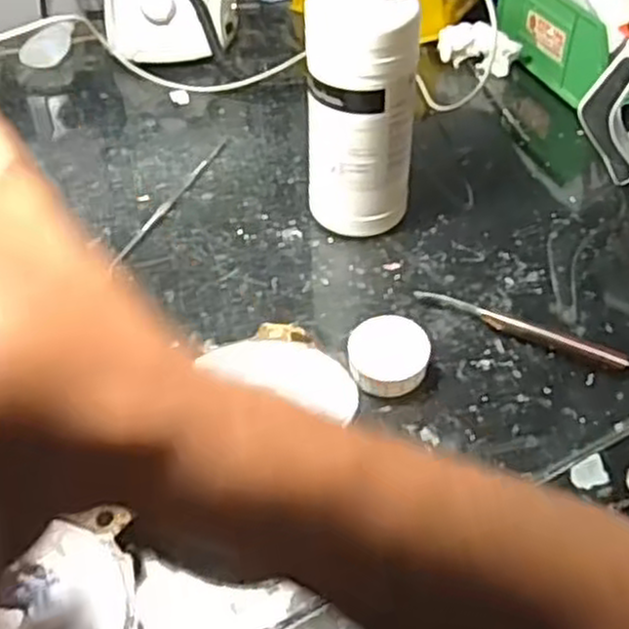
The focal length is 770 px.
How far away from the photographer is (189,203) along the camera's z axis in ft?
1.84

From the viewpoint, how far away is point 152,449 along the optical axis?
0.720 ft

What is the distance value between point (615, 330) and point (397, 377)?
151 mm

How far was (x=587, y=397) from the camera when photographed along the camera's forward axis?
439mm

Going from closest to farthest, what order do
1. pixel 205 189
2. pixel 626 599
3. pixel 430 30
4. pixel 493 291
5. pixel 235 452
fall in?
1. pixel 235 452
2. pixel 626 599
3. pixel 493 291
4. pixel 205 189
5. pixel 430 30

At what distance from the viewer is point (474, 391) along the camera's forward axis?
0.45 metres

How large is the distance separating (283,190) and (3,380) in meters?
0.39

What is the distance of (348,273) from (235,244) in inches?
3.17

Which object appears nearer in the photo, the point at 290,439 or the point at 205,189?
the point at 290,439

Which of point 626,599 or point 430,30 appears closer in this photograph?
point 626,599

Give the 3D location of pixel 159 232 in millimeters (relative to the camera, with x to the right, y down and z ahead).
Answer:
(-101, -57, 539)

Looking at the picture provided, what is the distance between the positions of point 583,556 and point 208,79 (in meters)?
0.56

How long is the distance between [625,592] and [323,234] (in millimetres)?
332

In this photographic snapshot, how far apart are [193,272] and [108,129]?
0.627 ft

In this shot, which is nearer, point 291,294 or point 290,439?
point 290,439

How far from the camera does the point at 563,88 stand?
25.95 inches

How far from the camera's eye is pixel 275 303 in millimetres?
496

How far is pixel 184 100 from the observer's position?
0.65m

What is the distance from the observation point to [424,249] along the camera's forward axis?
0.53m

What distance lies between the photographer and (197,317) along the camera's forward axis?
1.609 feet

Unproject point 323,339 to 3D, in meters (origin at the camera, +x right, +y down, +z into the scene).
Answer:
(0.007, 0.013, 0.476)

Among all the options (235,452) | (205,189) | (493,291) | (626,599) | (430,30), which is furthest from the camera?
(430,30)

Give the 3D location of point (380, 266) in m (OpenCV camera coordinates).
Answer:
(0.045, -0.033, 0.516)
